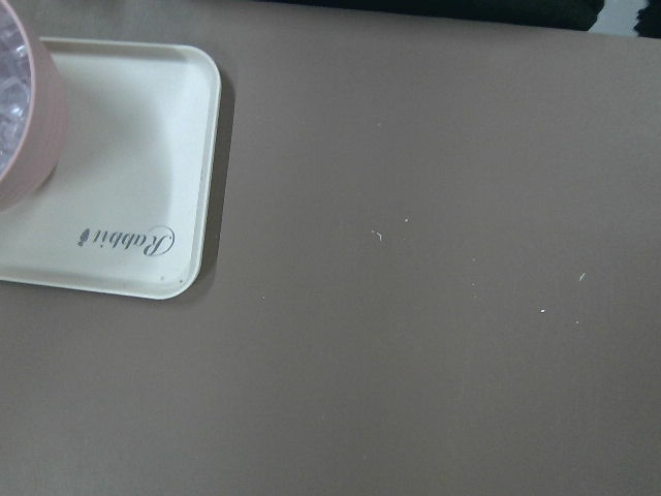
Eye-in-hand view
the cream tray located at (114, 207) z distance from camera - 16.4 in
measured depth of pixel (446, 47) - 15.9 in
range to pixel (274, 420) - 15.9 in
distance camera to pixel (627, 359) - 15.0 in
